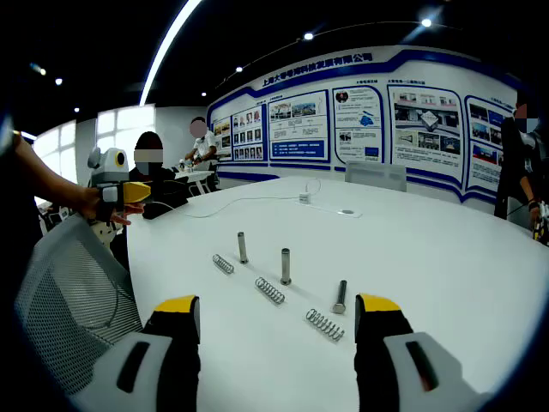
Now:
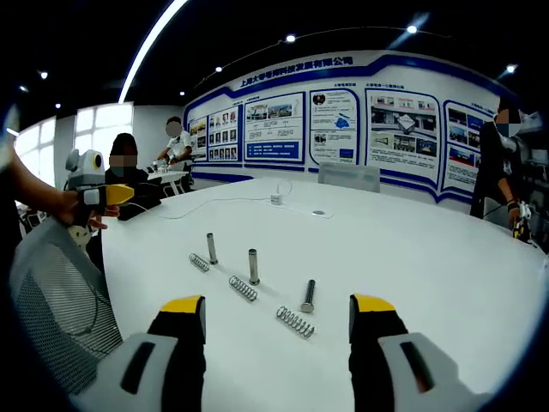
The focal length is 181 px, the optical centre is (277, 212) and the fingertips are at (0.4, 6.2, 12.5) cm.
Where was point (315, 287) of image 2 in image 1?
[346, 288]
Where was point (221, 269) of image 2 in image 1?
[252, 268]
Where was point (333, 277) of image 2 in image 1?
[363, 278]
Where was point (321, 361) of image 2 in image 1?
[348, 365]
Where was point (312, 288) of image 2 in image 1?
[344, 289]
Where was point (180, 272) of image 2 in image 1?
[203, 273]
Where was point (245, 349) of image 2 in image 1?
[272, 352]
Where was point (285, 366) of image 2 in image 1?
[312, 369]
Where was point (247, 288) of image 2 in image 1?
[274, 290]
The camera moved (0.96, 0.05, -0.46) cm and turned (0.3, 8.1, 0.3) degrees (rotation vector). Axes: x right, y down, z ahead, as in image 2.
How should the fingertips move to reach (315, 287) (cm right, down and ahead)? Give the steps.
Same point in image 1: (346, 288)
Lens distortion: too large to triangulate
Estimated depth: about 25.3 cm
Right of the camera: about 5.7 cm
Down from the camera: about 11.4 cm
Offset = (right, down, depth) - fingertips = (5.7, 11.4, 25.3) - (0.4, 6.2, 12.5) = (5.3, 5.2, 12.8) cm
If I closed now, would that point be between the fingertips? no
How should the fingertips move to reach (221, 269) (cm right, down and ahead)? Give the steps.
Same point in image 1: (252, 268)
Lens distortion: small
With the camera's turn undone = (252, 268) rotated by (-0.3, -8.1, -0.3) degrees = (225, 271)
Parallax in x = 225 - 221 = 4 px, too small to triangulate
Estimated depth: about 29.3 cm
Right of the camera: about -9.7 cm
Down from the camera: about 9.9 cm
Offset = (right, down, depth) - fingertips = (-9.7, 9.9, 29.3) - (0.4, 6.2, 12.5) = (-10.1, 3.7, 16.8) cm
If I closed now, would that point be between the fingertips? no
